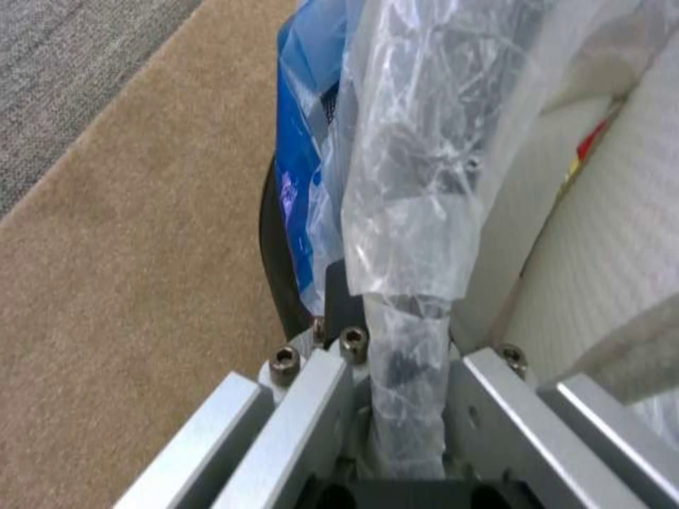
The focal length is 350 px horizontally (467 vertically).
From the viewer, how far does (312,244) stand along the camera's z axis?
0.15 metres

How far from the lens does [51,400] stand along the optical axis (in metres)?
0.32

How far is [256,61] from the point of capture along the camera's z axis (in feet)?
1.65

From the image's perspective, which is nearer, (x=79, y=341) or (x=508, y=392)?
(x=508, y=392)

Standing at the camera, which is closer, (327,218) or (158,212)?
(327,218)

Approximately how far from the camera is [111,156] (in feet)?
1.30

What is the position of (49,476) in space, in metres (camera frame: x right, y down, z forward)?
(-0.253, 0.144, 0.299)

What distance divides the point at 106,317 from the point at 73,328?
1.13 inches

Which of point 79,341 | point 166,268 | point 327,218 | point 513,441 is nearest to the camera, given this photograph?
point 513,441

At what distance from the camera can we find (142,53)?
1.487 ft

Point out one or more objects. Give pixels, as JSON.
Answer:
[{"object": "crinkled plastic liner", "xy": [416, 213]}]

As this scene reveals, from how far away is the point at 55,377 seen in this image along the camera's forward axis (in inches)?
12.64

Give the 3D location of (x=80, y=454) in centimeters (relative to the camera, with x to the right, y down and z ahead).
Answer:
(-23.4, 13.4, 31.1)

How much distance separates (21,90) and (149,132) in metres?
0.14

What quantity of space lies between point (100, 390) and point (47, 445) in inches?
1.93

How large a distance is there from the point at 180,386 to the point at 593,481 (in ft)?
1.20

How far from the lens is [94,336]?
34.1 cm

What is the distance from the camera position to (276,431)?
7.1 cm
